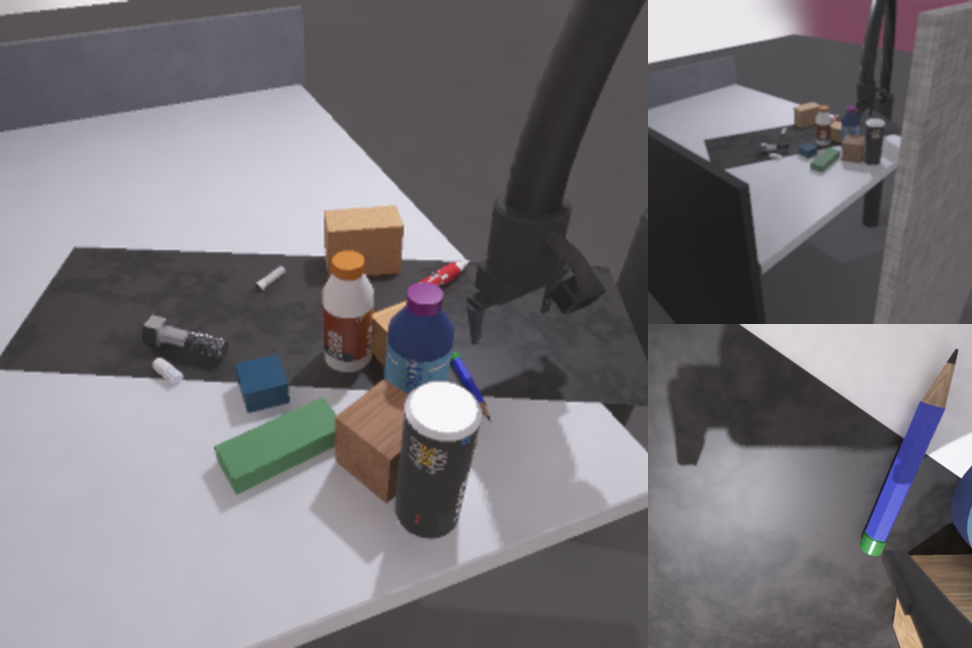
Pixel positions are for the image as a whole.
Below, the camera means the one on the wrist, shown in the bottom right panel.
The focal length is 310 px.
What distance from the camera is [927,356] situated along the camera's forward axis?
0.121 metres

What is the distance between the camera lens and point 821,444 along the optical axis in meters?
0.133

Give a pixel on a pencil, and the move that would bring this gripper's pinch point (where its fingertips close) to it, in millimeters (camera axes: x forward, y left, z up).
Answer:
(908, 459), offset (23, -56, 35)

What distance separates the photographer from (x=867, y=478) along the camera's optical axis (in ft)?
0.461

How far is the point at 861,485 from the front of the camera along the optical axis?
0.465ft

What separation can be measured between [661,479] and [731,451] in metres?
0.036

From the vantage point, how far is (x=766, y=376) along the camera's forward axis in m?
0.121

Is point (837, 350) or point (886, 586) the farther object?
point (886, 586)

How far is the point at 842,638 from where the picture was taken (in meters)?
0.182

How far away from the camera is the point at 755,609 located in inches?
6.72

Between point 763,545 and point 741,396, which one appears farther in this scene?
point 763,545

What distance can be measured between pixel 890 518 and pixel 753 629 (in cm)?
10.4

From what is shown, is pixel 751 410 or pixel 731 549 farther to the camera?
pixel 731 549

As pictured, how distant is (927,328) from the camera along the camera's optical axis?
0.117 meters

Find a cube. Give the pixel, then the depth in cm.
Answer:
(965, 593), 13.5 cm

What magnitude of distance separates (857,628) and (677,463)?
5.27 inches

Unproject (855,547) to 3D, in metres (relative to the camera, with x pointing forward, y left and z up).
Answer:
(0.156, -0.023, -0.031)

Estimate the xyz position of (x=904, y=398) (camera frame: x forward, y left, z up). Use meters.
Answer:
(0.127, -0.038, 0.036)

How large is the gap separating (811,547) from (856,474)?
0.044m
